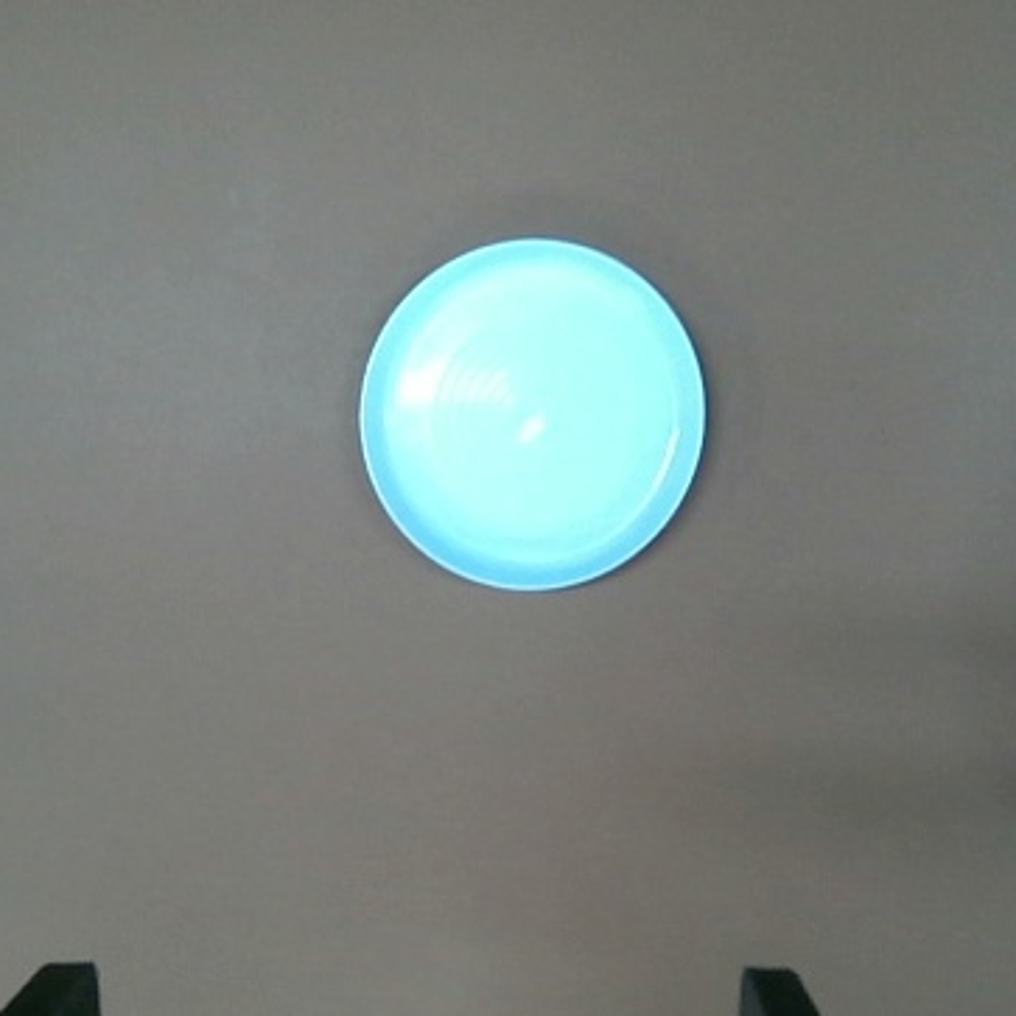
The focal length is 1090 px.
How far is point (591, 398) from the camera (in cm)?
58.6
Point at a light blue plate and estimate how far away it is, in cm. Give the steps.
Position in the image: (530, 396)
Endpoints: (533, 242), (533, 589)
Size in the image = 589 - 242 = 347 px
Physical size: about 18.5 cm
Distance from the camera = focal length * physical size / size in the image = 1090 * 18.5 / 347 = 58.1 cm
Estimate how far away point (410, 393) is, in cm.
59.6
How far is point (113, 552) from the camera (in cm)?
64.1
